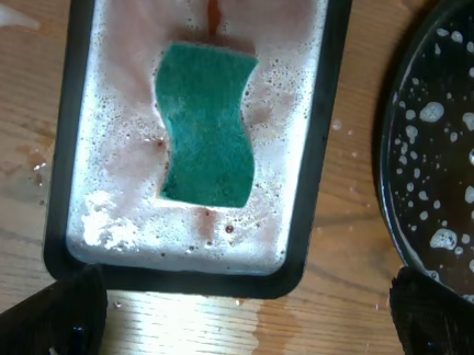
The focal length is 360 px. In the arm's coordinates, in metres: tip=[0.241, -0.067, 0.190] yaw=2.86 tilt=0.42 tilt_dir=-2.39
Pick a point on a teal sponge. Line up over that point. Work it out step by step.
Teal sponge: pixel (209, 125)
Where the gripper would land: (195, 181)
Gap right in the image ≈ 0.010 m
Gap up in the image ≈ 0.040 m
Image right, in the arm's axes = (cos(yaw), sin(yaw)) = (cos(2.86), sin(2.86)) = (-0.961, 0.278)
Image up, in the arm's axes = (-sin(yaw), cos(yaw)) = (-0.278, -0.961)
Move = gap right × image right + gap up × image up = 0.010 × (-0.961, 0.278) + 0.040 × (-0.278, -0.961) = (-0.021, -0.036) m
Goal = tip + move = (0.241, -0.067) + (-0.021, -0.036) = (0.220, -0.103) m
Length of the move = √((-0.021)² + (-0.036)²) = 0.042 m
Lined up before the move (within 0.02 m)? 0.042 ≥ 0.02, so no
